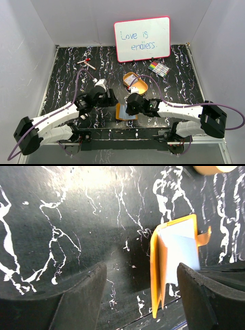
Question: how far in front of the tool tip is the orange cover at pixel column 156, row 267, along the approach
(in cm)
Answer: 2.2

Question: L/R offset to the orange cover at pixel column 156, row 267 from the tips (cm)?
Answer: right: 1.9

